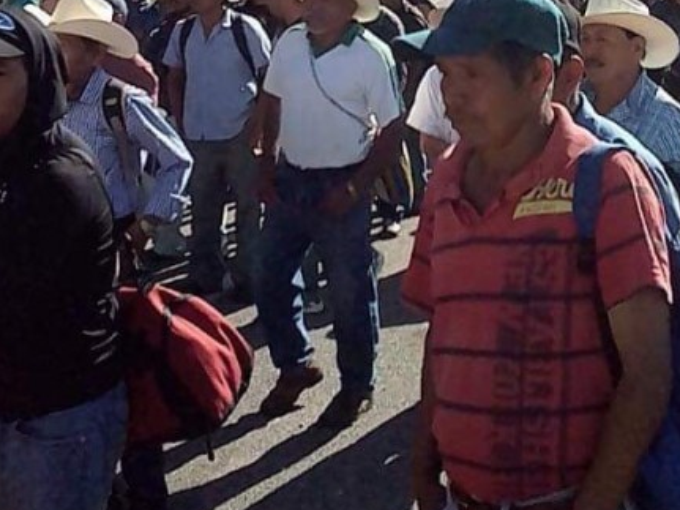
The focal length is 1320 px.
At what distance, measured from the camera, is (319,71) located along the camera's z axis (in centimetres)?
544

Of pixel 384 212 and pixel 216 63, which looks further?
pixel 384 212

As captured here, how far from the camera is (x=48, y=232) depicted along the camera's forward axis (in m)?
2.80

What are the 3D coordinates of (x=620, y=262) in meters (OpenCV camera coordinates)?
(0.45, 0.01, 2.10)

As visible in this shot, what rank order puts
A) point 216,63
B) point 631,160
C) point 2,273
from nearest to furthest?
1. point 631,160
2. point 2,273
3. point 216,63

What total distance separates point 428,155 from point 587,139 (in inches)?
104

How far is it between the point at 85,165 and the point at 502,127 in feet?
3.51

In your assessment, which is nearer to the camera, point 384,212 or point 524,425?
point 524,425

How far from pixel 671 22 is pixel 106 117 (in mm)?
3897

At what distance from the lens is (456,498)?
2342mm

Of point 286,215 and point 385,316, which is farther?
point 385,316

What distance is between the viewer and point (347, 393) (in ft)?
18.3

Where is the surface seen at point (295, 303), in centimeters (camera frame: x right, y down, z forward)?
(-19, 21, 559)

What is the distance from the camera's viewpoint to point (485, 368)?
2.23 meters

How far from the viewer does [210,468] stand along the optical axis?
5.16 meters

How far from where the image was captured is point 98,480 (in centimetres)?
298

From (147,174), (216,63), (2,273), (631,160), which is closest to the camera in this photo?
(631,160)

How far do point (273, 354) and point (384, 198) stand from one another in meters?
2.77

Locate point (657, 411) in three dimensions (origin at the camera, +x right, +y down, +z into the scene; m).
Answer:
(0.51, 0.25, 2.12)

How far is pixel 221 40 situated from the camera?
7.22 m

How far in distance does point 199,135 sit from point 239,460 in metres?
2.51

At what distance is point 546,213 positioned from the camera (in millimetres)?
2165

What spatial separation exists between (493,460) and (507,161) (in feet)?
1.67
